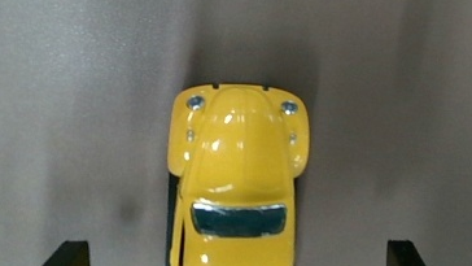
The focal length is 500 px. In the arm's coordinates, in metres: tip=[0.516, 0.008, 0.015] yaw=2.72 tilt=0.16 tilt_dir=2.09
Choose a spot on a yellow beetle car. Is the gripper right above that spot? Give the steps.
Yellow beetle car: pixel (235, 245)
Spot straight below the gripper: (239, 250)
Error right in the picture ≈ -0.002 m
Error up in the picture ≈ 0.007 m
Picture right, in the arm's axes = (cos(yaw), sin(yaw)) = (cos(2.72), sin(2.72)) = (-0.912, 0.409)
Picture up, in the arm's axes = (-sin(yaw), cos(yaw)) = (-0.409, -0.912)
Move = error right × picture right + error up × picture up = -0.002 × (-0.912, 0.409) + 0.007 × (-0.409, -0.912) = (-0.001, -0.007) m
Target = tip + move = (0.516, 0.008) + (-0.001, -0.007) = (0.515, 0.001) m
Length of the move = √((-0.001)² + (-0.007)²) = 0.007 m
Lined up (within 0.02 m)? 0.007 < 0.02, so yes
